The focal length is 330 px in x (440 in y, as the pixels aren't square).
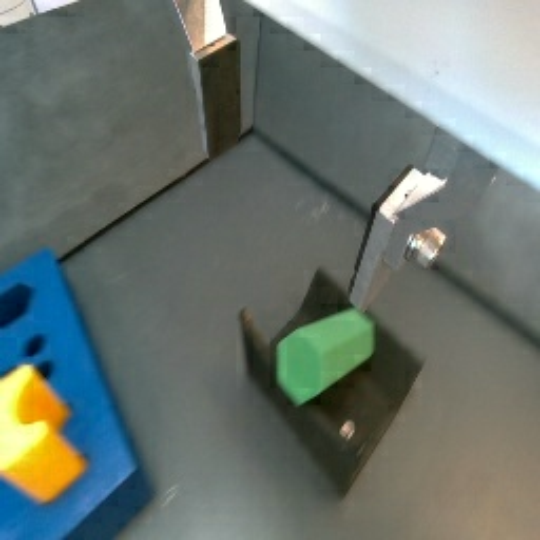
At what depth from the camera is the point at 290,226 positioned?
0.43 m

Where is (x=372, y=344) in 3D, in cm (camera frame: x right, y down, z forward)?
(10.1, 5.0, 30.6)

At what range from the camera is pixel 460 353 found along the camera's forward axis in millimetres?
327

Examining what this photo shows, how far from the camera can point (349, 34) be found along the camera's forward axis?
78 mm

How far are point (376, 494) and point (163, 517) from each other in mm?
172

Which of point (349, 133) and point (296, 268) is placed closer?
point (296, 268)

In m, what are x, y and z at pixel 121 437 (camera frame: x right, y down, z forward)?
(-0.107, 0.094, 0.248)

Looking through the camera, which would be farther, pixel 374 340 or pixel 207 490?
pixel 374 340

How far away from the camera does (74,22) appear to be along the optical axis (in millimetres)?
421

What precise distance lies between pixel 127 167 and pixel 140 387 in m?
0.24

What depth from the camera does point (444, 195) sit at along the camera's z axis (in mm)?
88

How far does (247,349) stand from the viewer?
291mm

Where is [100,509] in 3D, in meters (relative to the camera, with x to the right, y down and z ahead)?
(-0.114, 0.124, 0.229)

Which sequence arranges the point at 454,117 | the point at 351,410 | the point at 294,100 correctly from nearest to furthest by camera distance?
1. the point at 454,117
2. the point at 351,410
3. the point at 294,100

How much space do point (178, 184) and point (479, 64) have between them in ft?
1.52

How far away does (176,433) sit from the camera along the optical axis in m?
0.30

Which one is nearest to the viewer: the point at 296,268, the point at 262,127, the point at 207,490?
the point at 207,490

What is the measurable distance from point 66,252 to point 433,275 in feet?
1.46

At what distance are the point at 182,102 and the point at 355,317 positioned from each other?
0.35m

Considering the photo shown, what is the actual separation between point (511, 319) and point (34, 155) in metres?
0.56

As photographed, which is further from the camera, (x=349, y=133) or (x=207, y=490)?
(x=349, y=133)

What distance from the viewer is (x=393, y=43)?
0.07 m

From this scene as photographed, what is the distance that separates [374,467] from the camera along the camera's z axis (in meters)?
0.28
